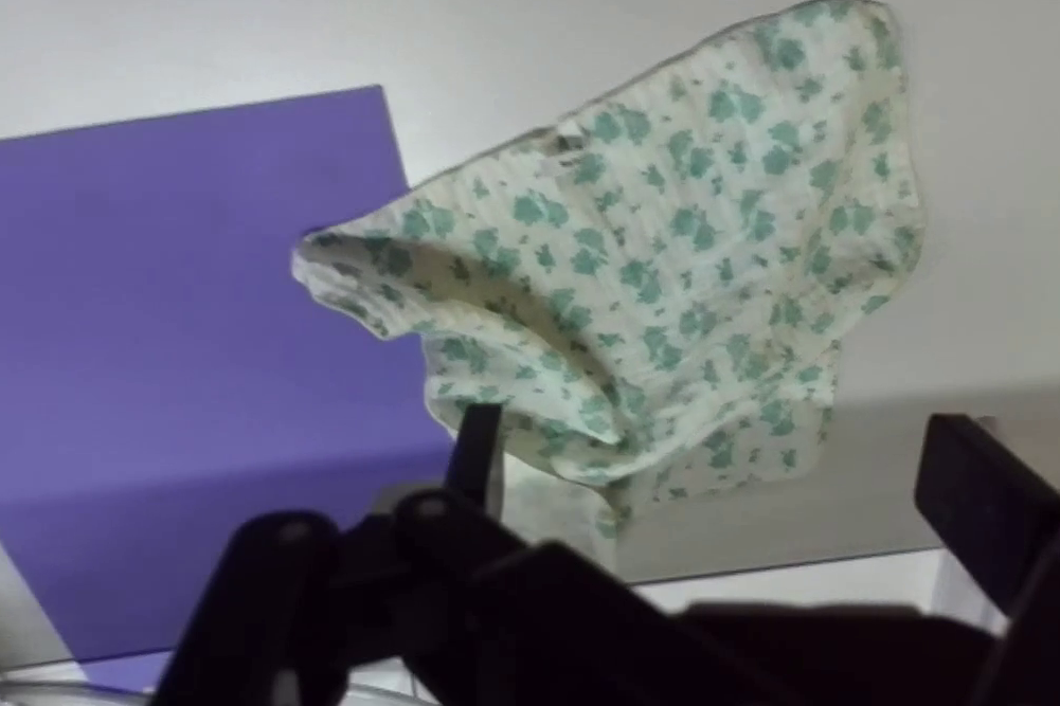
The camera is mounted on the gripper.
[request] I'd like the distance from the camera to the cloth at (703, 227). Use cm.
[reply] 39.3
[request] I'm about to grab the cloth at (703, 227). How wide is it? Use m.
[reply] 0.275
